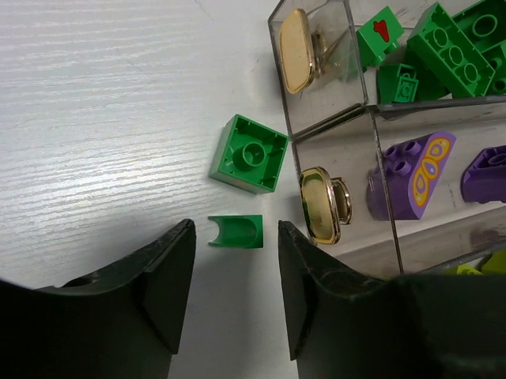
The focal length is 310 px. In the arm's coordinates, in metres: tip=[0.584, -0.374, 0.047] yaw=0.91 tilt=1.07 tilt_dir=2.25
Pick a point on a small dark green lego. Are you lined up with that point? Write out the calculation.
Small dark green lego: at (398, 83)
Going straight down, the gripper lands at: (226, 228)
Offset right in the picture ≈ 0.111 m
Offset up in the picture ≈ 0.094 m
Picture right, in the arm's axes = (cos(yaw), sin(yaw)) = (cos(0.91), sin(0.91)) = (0.614, 0.790)
Picture up, in the arm's axes = (-sin(yaw), cos(yaw)) = (-0.790, 0.614)
Move = offset right × picture right + offset up × picture up = 0.111 × (0.614, 0.790) + 0.094 × (-0.790, 0.614) = (-0.006, 0.145) m
Goal = tip + move = (0.584, -0.374) + (-0.006, 0.145) = (0.578, -0.229) m
Length of the move = √((-0.006)² + 0.145²) = 0.145 m
Lined up (within 0.02 m)? 0.145 ≥ 0.02, so no
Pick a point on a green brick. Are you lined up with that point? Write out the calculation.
Green brick: at (443, 47)
Going straight down, the gripper lands at: (226, 228)
Offset right in the picture ≈ 0.135 m
Offset up in the picture ≈ 0.116 m
Picture right, in the arm's axes = (cos(yaw), sin(yaw)) = (cos(0.91), sin(0.91)) = (0.614, 0.790)
Picture up, in the arm's axes = (-sin(yaw), cos(yaw)) = (-0.790, 0.614)
Move = offset right × picture right + offset up × picture up = 0.135 × (0.614, 0.790) + 0.116 × (-0.790, 0.614) = (-0.009, 0.178) m
Goal = tip + move = (0.584, -0.374) + (-0.009, 0.178) = (0.575, -0.196) m
Length of the move = √((-0.009)² + 0.178²) = 0.178 m
Lined up (within 0.02 m)? 0.178 ≥ 0.02, so no
